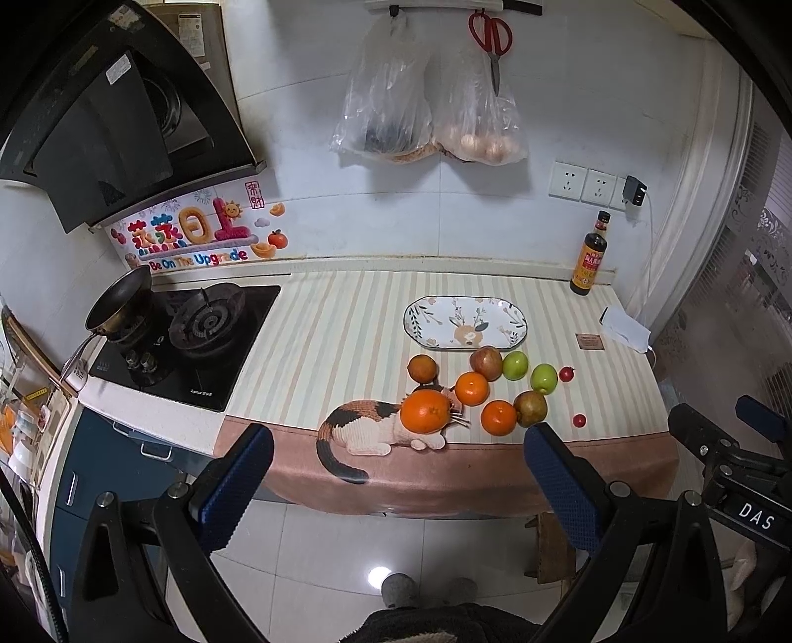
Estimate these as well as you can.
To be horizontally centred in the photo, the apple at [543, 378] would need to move left.
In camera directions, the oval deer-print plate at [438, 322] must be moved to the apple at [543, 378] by 7.2 inches to the right, 4.3 inches down and 6.0 inches back.
